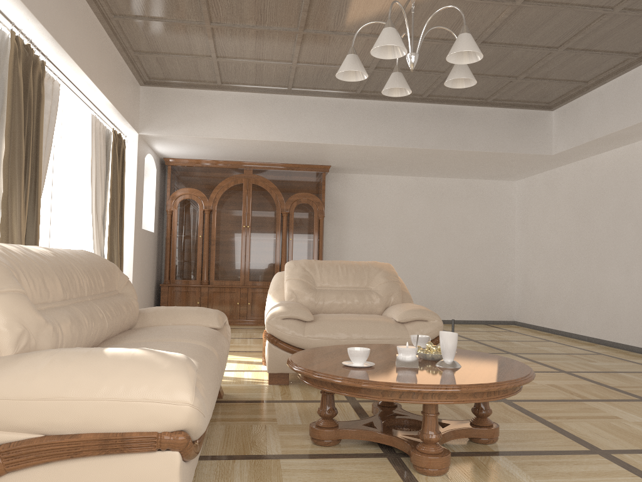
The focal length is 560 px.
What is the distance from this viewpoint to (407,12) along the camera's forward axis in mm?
4434

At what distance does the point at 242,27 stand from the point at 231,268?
3799mm

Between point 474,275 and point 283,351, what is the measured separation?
5.58 meters

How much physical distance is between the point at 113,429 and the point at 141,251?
17.7ft

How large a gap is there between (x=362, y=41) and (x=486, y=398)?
12.3ft

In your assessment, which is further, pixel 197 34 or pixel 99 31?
pixel 197 34

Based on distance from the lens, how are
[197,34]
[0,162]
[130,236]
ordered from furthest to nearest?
[130,236] > [197,34] > [0,162]

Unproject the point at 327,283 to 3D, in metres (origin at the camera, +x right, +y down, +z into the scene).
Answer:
(0.05, 0.35, 4.58)

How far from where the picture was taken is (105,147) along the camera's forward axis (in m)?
5.61

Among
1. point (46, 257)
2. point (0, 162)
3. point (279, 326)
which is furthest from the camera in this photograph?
point (279, 326)

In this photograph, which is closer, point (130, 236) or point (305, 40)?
point (305, 40)

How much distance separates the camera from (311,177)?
26.3ft

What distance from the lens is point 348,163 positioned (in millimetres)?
7810

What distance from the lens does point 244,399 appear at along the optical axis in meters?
3.46

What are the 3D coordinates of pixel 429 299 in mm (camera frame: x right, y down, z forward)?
(1702, 917, 8702)

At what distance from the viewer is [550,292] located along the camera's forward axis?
7.83 m

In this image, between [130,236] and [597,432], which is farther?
[130,236]

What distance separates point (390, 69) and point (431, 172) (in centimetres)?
290

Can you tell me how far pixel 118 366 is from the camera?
1.60 m

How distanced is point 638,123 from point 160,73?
194 inches

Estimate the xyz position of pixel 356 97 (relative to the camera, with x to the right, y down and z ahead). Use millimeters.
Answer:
(420, -1700, 6599)

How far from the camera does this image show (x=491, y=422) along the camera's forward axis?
2704 millimetres

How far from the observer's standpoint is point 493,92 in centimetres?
643
